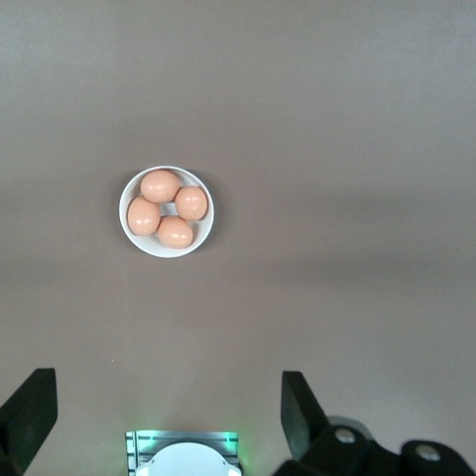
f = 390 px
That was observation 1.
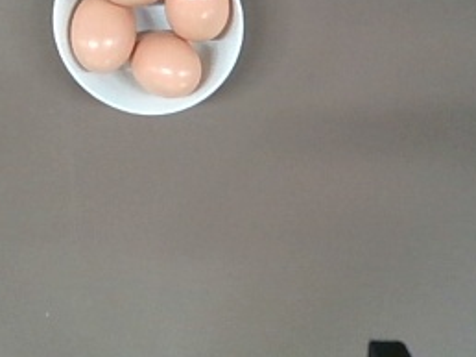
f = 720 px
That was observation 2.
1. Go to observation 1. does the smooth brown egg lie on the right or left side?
left
